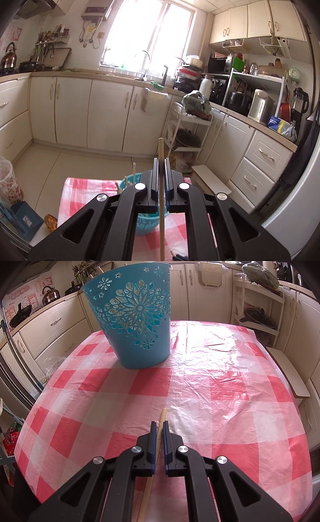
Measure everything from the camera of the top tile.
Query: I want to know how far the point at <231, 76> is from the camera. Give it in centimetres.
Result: roughly 107.9 cm
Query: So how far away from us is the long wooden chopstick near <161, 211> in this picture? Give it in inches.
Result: roughly 3.9 in
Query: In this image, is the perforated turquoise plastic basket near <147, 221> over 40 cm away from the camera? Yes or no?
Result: no
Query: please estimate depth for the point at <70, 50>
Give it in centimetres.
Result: roughly 99.2 cm
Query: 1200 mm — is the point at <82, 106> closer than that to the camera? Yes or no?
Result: yes
